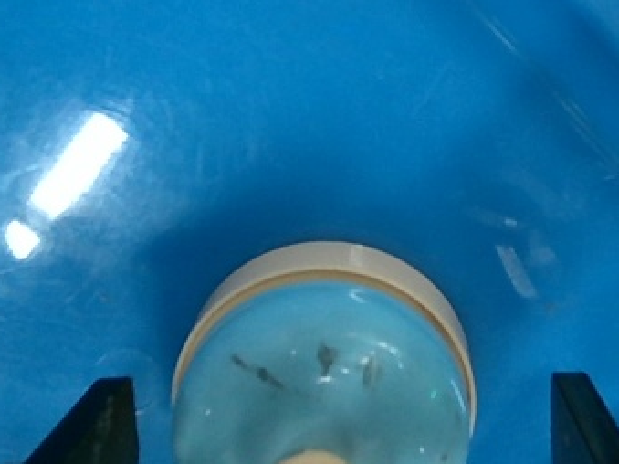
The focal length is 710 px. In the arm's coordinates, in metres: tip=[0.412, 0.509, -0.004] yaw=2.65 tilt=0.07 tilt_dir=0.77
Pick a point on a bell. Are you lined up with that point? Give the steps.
Bell: pixel (325, 413)
Going straight down, the gripper lands at: (342, 388)
Offset right in the picture ≈ 0.000 m
Offset up in the picture ≈ 0.016 m (measured in the arm's xy plane; from this camera angle, the point appears below the landing spot)
Picture right, in the arm's axes = (cos(yaw), sin(yaw)) = (cos(2.65), sin(2.65)) = (-0.882, 0.472)
Picture up, in the arm's axes = (-sin(yaw), cos(yaw)) = (-0.472, -0.882)
Move = offset right * picture right + offset up * picture up = 0.000 * (-0.882, 0.472) + 0.016 * (-0.472, -0.882) = (-0.008, -0.014) m
New position = tip + move = (0.412, 0.509) + (-0.008, -0.014) = (0.404, 0.495) m
Distance to move = sqrt((-0.008)^2 + (-0.014)^2) = 0.016 m
Lined up (within 0.02 m)? 0.016 < 0.02, so yes
